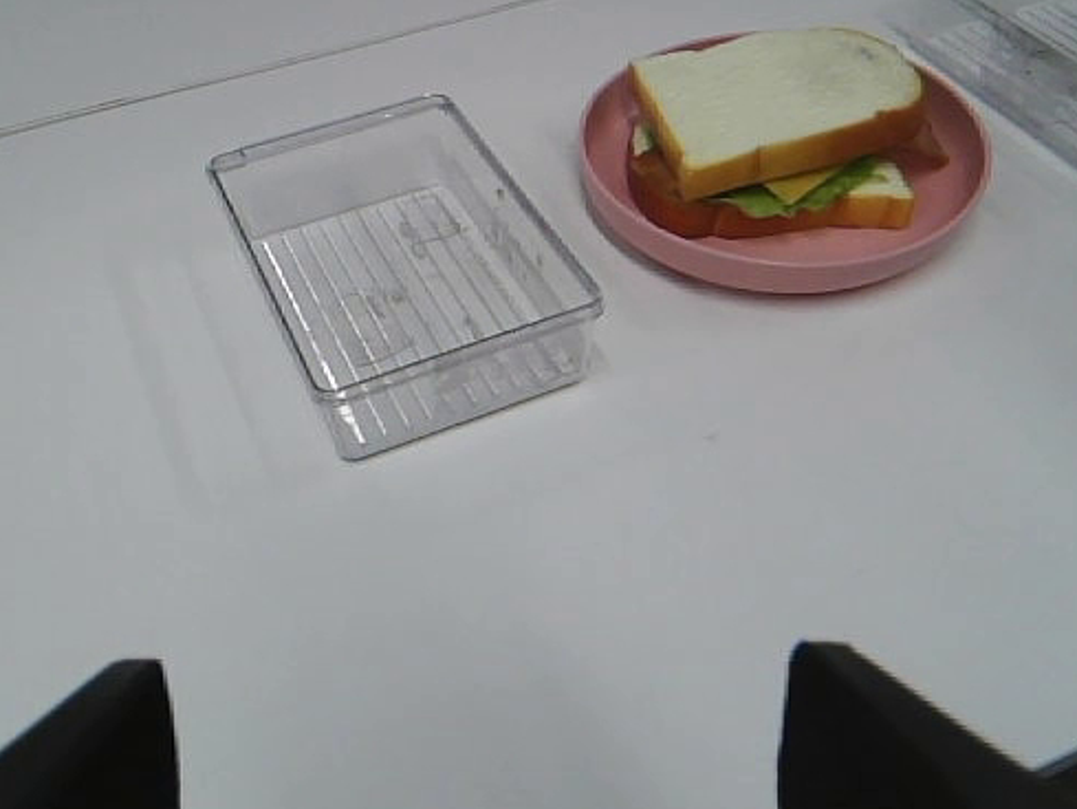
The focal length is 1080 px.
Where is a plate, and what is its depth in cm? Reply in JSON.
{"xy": [829, 259], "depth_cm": 54.4}
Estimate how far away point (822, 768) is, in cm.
10.9
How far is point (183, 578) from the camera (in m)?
0.441
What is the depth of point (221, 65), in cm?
70.8
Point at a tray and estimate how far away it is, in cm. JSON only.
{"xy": [432, 303], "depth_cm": 54.5}
